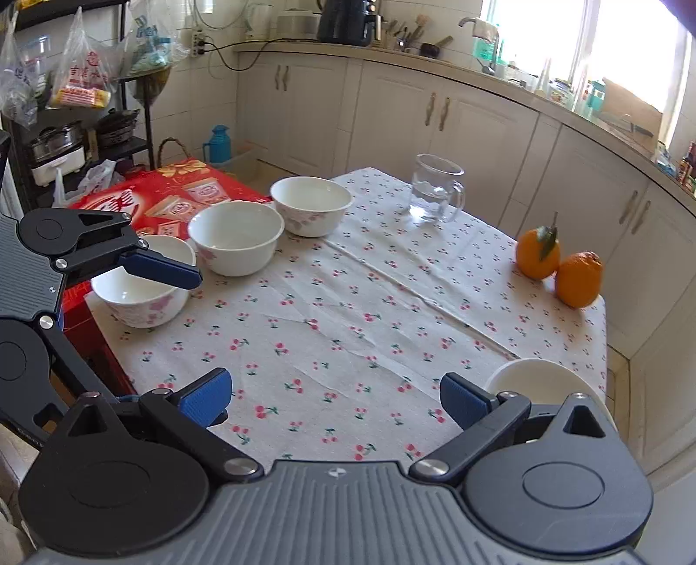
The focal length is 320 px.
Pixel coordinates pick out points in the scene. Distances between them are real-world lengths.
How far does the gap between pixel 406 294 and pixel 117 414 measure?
33.8 centimetres

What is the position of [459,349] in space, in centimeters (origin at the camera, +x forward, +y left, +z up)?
(32.7, -13.1, -5.4)

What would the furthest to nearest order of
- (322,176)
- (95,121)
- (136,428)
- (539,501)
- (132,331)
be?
(322,176)
(95,121)
(132,331)
(136,428)
(539,501)

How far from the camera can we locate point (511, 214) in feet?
3.555

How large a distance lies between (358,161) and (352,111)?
0.795ft

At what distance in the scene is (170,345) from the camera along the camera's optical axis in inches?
10.96

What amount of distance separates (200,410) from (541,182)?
4.059ft

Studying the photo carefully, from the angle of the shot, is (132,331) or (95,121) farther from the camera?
(95,121)

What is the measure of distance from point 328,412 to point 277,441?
5.0 cm

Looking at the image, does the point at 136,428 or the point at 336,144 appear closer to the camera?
the point at 136,428

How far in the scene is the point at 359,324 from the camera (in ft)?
1.102

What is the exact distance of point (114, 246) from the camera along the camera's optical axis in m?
0.167

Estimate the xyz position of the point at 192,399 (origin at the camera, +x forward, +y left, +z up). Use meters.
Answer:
(0.098, 0.049, -0.034)

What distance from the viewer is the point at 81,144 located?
83.8 cm

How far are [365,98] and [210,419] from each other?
142.2 centimetres

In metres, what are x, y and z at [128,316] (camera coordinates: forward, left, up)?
(0.250, 0.188, -0.016)

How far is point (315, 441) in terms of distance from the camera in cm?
23.7

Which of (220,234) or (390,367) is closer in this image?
(390,367)

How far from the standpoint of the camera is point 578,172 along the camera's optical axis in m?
0.827

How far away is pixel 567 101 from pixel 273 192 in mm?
1441

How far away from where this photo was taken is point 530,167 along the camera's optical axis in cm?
94.3

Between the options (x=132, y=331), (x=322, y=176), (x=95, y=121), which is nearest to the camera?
(x=132, y=331)

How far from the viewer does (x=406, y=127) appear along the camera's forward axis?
116.5 centimetres
